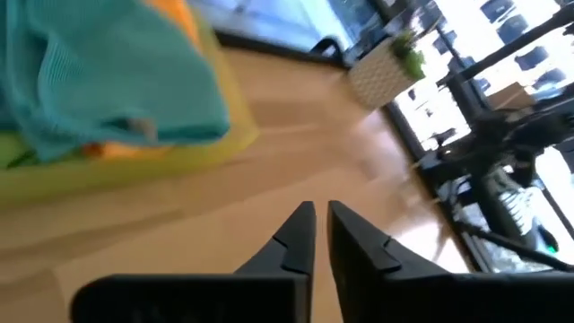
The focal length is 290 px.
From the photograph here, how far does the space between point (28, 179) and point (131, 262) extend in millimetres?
96

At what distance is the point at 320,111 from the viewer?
22.47 inches

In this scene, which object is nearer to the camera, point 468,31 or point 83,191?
point 83,191

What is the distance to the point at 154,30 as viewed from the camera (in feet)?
0.857

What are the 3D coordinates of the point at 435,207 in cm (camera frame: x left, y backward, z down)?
(-39.5, -78.3, 11.6)

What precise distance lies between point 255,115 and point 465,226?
0.661 m

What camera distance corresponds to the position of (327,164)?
51.1 centimetres

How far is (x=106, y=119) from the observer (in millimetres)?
200

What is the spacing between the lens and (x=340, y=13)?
3.349 meters

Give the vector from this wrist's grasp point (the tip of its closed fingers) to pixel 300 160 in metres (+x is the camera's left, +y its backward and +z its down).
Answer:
(-0.006, -0.350, -0.026)

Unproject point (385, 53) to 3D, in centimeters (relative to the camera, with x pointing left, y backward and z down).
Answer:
(-22.3, -67.3, -25.9)

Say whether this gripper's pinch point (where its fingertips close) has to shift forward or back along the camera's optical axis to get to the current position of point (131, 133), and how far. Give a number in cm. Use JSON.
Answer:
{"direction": "forward", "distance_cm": 10.1}

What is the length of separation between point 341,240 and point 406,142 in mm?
819

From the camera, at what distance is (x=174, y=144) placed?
0.774ft

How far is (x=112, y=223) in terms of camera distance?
0.242 meters

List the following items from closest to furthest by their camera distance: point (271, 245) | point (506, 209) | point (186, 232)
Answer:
1. point (271, 245)
2. point (186, 232)
3. point (506, 209)

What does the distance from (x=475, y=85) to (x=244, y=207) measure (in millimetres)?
1292

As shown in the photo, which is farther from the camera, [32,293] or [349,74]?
[349,74]

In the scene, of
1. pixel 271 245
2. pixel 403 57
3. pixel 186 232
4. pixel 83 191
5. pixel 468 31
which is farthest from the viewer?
pixel 468 31

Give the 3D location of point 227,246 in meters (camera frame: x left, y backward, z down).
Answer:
(0.066, -0.309, 0.087)

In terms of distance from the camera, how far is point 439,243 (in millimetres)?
705

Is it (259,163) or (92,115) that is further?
(259,163)

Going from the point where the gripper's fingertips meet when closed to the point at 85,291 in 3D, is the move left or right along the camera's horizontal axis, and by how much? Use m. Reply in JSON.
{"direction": "left", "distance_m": 0.035}

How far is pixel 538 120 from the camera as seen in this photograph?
1.830 ft

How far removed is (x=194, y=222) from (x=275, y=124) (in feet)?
0.708

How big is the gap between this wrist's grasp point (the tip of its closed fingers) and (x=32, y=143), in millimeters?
194

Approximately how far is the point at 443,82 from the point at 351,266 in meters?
1.423
